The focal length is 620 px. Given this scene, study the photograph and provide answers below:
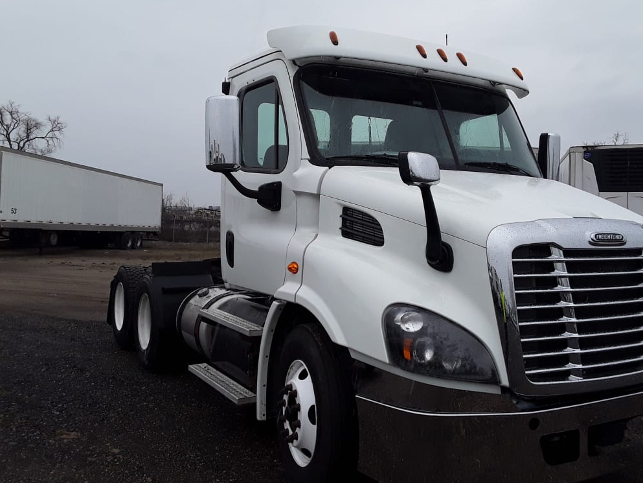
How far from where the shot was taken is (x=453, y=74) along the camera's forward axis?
436 cm

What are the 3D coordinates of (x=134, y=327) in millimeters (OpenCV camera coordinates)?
(-2083, 959, 6964)

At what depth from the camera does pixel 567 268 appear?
9.21 ft

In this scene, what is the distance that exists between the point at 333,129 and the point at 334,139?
0.06 meters

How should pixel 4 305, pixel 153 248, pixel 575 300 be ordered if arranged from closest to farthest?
1. pixel 575 300
2. pixel 4 305
3. pixel 153 248

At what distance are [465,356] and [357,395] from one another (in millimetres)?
623

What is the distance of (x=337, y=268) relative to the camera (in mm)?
3292

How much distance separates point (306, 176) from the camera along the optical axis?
12.8 ft

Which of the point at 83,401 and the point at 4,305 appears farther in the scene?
the point at 4,305

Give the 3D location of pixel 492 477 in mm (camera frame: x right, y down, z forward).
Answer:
(746, 1027, 2667)

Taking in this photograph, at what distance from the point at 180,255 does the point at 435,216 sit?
2439 cm

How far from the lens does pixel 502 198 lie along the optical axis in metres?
3.27

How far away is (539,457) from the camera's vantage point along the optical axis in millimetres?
2685

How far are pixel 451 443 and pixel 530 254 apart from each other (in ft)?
3.02

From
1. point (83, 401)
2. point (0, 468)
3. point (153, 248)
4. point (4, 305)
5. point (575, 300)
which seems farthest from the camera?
point (153, 248)

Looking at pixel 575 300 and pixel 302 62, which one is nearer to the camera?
pixel 575 300

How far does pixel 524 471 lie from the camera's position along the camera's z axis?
2675mm

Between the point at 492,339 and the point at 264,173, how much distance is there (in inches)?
89.2

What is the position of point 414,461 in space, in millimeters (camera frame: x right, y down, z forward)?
(419, 994, 2777)

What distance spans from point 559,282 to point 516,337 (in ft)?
1.11

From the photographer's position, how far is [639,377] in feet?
9.78

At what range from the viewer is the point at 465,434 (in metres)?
2.67

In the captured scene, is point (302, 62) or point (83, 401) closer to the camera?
point (302, 62)
